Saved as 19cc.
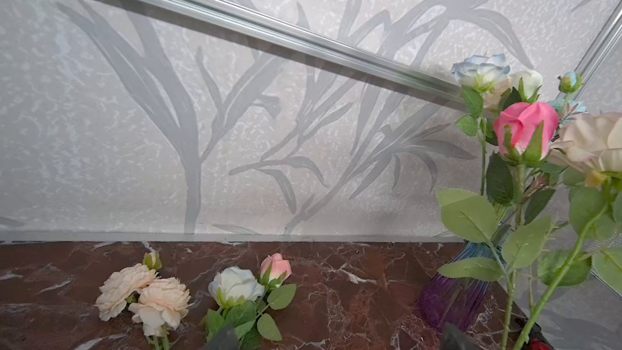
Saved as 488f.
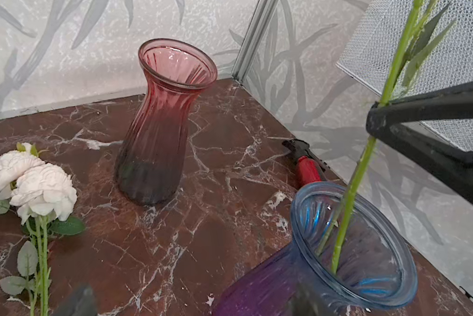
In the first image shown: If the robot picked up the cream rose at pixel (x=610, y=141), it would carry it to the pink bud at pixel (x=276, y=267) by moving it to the left in the frame.
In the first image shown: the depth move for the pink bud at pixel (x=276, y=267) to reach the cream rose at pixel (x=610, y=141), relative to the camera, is closer
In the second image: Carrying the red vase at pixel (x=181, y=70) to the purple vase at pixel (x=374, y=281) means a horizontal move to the right in the frame.
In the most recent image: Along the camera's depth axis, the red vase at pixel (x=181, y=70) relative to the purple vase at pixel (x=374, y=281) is farther.
